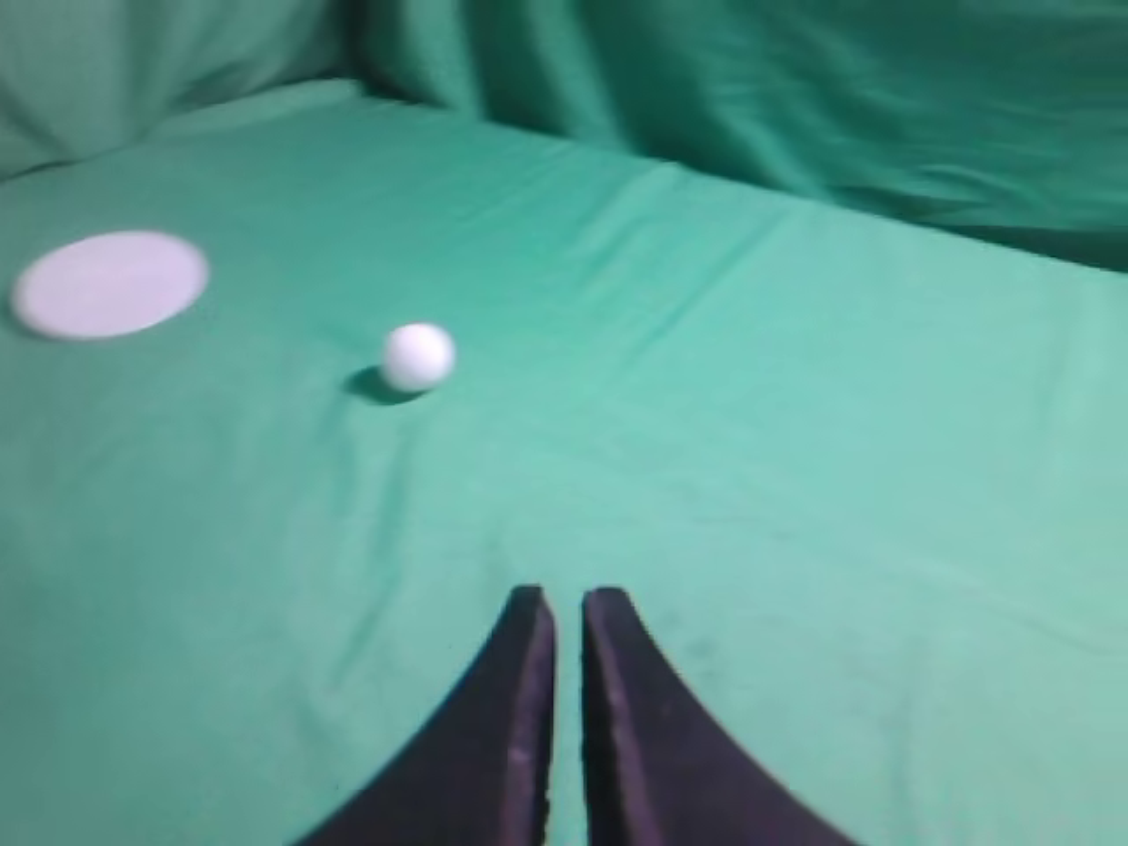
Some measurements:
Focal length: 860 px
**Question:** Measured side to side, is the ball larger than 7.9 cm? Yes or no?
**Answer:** No

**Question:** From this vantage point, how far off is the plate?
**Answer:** 61.7 cm

